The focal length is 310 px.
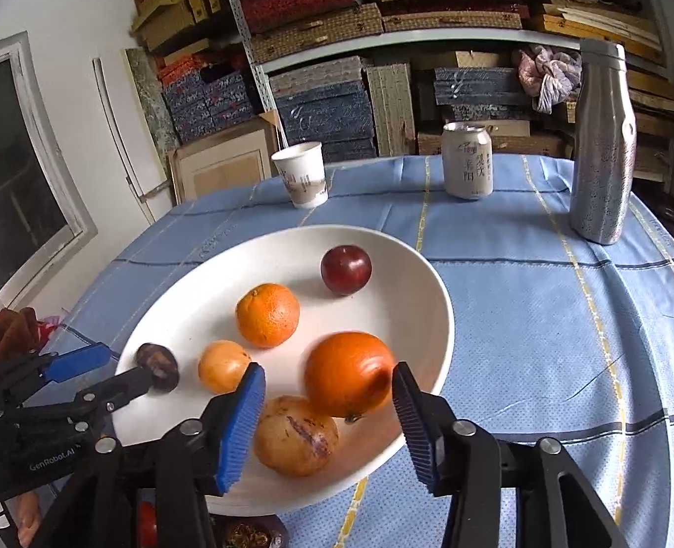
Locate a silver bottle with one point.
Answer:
(600, 143)

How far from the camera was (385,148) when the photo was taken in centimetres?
119.6

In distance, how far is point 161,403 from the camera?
187 mm

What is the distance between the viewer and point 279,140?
1196 mm

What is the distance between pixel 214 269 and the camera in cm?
28.9

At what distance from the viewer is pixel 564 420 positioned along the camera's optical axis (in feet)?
0.410

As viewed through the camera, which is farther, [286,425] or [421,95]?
[421,95]

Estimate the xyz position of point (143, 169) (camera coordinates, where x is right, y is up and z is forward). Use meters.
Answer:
(-0.967, 0.542, 1.251)

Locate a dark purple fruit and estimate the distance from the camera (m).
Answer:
[158,361], 0.183 m

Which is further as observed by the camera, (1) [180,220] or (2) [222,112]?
(2) [222,112]

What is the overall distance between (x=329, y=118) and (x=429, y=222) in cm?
103.4

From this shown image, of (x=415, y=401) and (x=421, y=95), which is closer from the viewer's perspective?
(x=415, y=401)

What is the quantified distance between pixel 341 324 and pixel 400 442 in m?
0.118

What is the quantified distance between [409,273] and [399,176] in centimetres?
27.4

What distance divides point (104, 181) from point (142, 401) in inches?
54.58

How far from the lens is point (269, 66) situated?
1051 mm

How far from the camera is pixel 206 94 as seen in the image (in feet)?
4.049

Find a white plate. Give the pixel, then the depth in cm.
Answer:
(417, 301), 20.1 cm

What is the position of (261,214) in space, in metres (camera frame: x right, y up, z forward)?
(-0.117, 0.093, 0.458)

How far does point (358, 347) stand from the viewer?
5.20 inches
